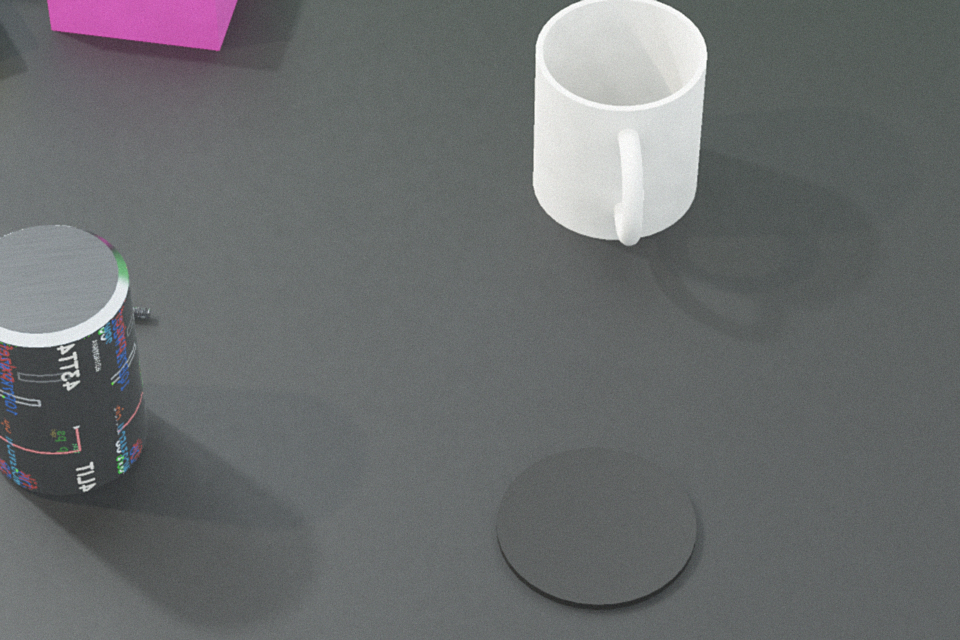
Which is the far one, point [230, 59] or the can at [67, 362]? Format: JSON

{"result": "point [230, 59]"}

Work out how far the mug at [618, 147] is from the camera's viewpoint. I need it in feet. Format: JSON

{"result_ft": 4.6}

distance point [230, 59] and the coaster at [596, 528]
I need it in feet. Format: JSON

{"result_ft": 1.2}

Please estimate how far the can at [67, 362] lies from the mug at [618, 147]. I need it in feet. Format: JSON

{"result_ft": 1.0}

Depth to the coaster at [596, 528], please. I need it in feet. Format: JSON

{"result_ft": 4.3}

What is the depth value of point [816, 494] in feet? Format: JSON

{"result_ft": 4.4}

